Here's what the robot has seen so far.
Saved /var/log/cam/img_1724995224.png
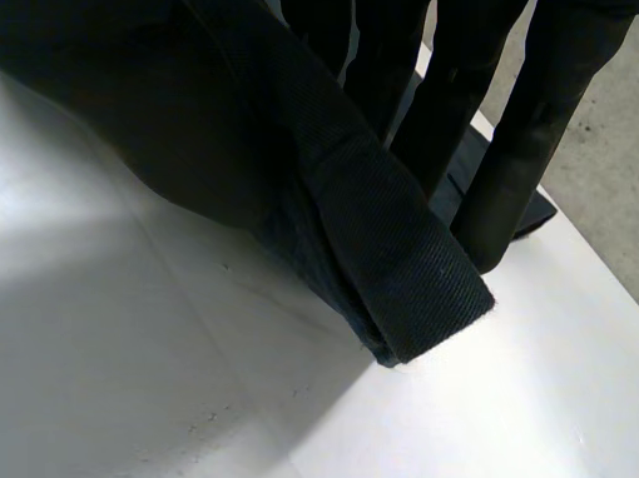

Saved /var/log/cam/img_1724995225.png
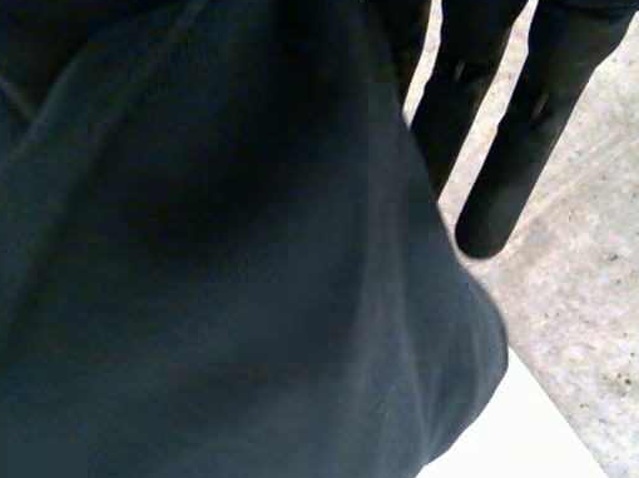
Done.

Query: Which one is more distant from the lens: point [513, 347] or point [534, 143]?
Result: Point [513, 347], it's more distant.
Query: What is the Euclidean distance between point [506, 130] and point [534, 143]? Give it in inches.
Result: Just about 0.3 in.
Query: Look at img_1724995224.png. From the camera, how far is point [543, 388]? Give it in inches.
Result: I'd estimate 10.9 in.
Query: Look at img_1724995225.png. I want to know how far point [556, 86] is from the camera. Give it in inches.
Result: 4.4 in from the camera.
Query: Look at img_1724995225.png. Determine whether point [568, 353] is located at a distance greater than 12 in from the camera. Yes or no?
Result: yes
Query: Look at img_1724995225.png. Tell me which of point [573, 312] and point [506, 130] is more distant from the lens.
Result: Point [573, 312] sits farther back.
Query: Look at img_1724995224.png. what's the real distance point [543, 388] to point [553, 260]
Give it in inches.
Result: I get 7.5 in.
